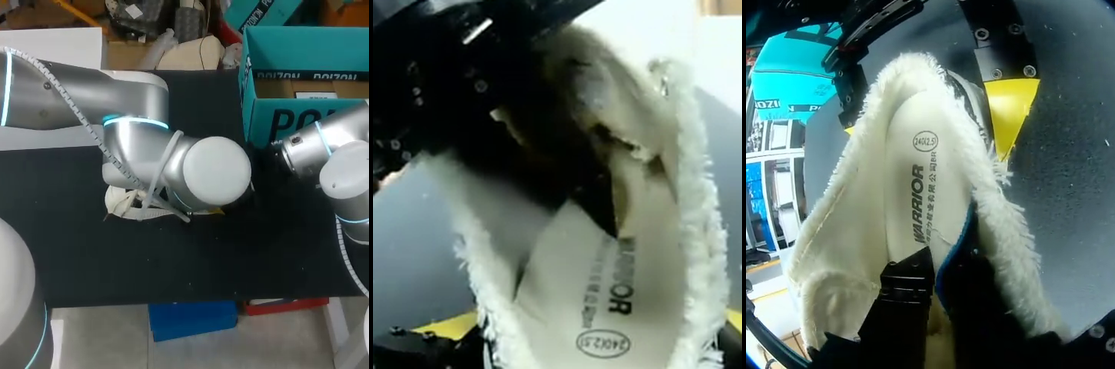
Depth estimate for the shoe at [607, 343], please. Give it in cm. 9.4
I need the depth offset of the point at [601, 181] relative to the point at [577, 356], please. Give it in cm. 4.6
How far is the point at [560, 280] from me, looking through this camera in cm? 11.6
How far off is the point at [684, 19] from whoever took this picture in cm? 122.4
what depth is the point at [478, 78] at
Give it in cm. 10.9
